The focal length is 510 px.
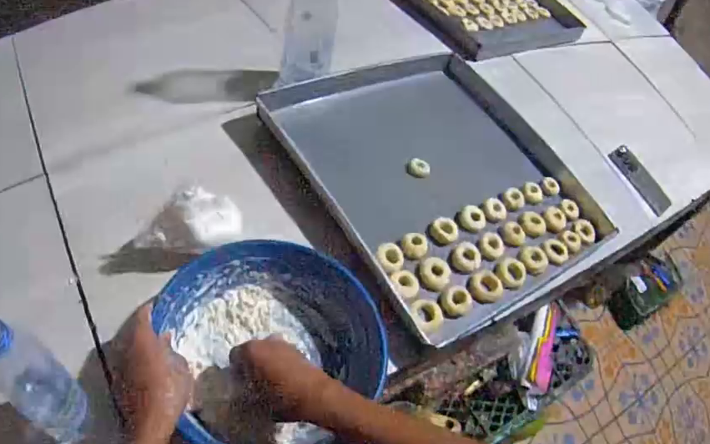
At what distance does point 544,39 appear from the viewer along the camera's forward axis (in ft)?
3.995

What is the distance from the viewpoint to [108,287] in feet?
2.001

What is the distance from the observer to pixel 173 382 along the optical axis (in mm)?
443

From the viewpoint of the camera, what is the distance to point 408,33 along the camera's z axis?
104.6cm

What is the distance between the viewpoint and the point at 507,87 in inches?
40.08

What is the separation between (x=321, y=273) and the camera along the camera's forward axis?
2.143 feet

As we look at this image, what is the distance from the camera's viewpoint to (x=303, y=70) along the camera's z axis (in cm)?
84.1

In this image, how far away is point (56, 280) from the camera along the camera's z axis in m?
0.591

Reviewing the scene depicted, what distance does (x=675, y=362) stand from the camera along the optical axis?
1906mm
